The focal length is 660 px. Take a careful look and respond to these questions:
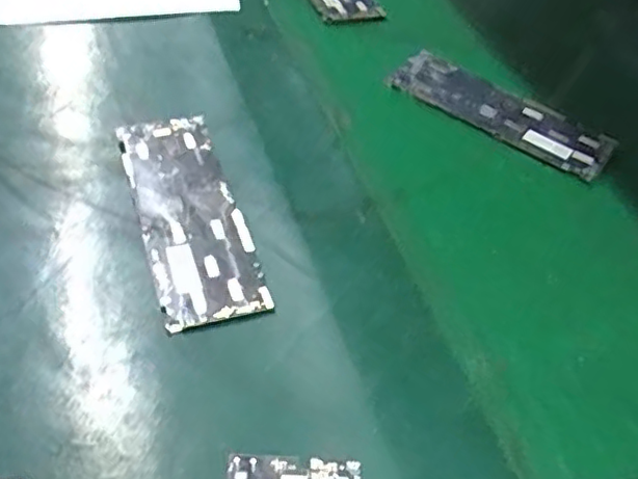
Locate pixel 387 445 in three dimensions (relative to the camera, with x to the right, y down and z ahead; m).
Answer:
(0.023, 0.071, 0.230)

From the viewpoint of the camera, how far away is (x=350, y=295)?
273mm

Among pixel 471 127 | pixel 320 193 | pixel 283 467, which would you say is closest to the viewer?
pixel 283 467

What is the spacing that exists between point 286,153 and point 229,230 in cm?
6.0

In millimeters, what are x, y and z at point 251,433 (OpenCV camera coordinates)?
(-23, 68, 226)

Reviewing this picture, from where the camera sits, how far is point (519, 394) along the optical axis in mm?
260

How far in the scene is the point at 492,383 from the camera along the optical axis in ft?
0.855

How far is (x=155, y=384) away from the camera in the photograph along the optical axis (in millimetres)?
240

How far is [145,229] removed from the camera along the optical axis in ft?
0.929

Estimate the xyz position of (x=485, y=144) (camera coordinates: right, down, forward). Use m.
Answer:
(0.089, -0.051, 0.368)

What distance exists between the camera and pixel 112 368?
0.243 m

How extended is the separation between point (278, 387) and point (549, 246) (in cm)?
15.2

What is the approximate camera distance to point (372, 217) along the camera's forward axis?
304 millimetres

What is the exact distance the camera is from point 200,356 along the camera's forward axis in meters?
0.247

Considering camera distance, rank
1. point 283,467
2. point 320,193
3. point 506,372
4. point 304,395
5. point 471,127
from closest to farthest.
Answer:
point 283,467
point 304,395
point 506,372
point 320,193
point 471,127

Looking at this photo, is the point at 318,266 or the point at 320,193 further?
the point at 320,193

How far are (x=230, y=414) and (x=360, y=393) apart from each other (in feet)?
0.159

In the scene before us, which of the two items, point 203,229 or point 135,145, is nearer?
point 203,229

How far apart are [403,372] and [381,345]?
1.3 centimetres

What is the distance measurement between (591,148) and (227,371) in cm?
24.1

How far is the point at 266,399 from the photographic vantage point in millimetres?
238

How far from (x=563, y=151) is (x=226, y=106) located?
0.182m

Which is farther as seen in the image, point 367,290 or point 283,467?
point 367,290
